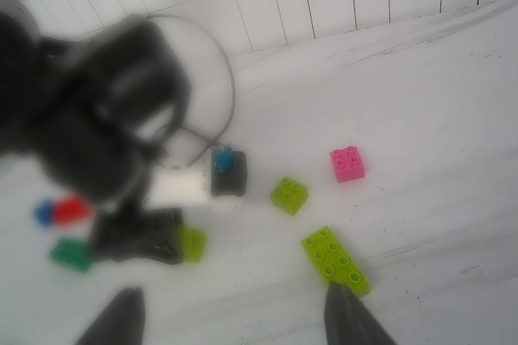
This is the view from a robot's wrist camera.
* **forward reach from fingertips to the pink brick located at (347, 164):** 9.6 inches.
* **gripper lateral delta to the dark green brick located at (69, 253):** Left by 8.8 inches.
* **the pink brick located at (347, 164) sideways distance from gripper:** Right by 5.2 inches.
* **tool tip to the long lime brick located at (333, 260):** 9.0 inches.
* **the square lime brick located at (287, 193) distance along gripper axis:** 9.0 inches.
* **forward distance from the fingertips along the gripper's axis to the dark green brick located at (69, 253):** 9.3 inches.
